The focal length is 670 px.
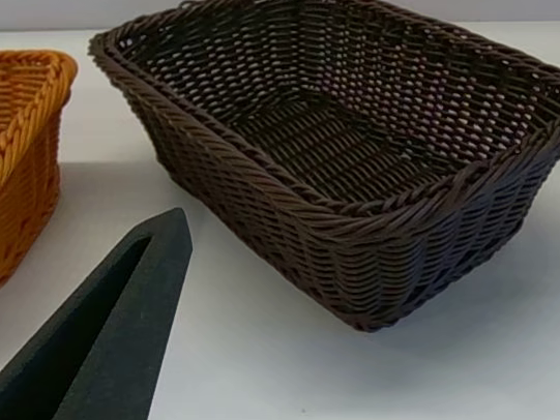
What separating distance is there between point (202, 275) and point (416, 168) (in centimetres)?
16.4

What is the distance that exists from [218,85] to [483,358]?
0.977 feet

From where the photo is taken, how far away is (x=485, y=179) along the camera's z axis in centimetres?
30.9

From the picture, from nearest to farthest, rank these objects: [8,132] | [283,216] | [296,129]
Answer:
[283,216], [8,132], [296,129]

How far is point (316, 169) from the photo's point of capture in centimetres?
47.2

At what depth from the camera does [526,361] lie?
12.77 inches

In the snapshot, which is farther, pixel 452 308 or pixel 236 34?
pixel 236 34

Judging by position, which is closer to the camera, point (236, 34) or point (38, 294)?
point (38, 294)

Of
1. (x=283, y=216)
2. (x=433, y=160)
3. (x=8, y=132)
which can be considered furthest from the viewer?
(x=433, y=160)

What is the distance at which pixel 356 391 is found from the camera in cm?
32.5

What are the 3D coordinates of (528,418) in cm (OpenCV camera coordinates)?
(11.7, 9.8, 29.6)

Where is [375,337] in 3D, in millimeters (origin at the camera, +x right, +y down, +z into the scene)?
(52, 69, 353)

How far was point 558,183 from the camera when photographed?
0.448 meters

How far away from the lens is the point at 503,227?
1.203 ft

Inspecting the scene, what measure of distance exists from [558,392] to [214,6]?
1.176 feet

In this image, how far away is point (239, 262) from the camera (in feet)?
1.379

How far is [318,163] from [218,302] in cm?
13.7

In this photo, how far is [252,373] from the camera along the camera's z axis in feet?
1.128

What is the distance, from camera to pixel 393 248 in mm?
303

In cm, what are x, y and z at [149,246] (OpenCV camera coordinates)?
(-2.1, 0.6, 11.3)

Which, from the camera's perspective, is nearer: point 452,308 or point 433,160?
point 452,308

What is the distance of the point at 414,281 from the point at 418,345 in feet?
0.119
